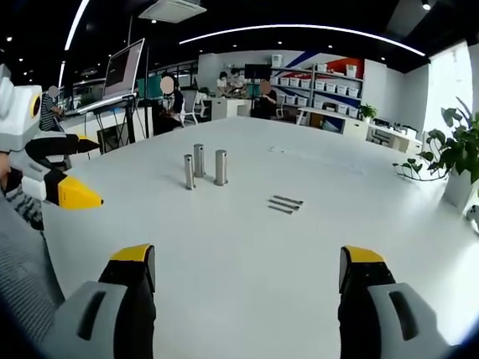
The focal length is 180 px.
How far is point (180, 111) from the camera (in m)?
2.291
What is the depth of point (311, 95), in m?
4.486
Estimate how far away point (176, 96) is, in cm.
220.1
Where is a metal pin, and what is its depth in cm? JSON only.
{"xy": [221, 180], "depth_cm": 32.4}
